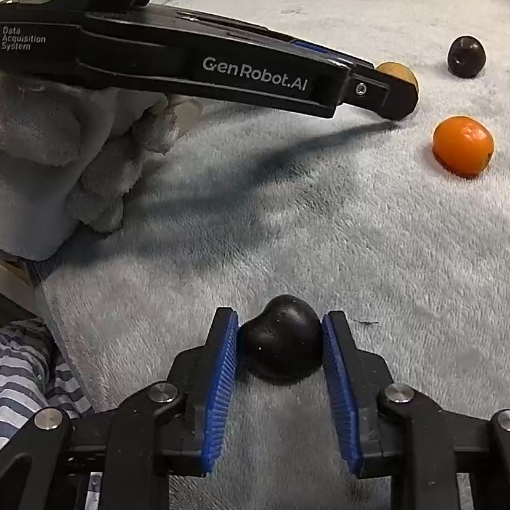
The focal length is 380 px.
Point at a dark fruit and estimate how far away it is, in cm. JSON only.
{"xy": [280, 346], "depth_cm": 11.3}
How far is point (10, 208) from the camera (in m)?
0.141
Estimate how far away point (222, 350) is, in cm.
9.6
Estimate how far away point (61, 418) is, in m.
0.063
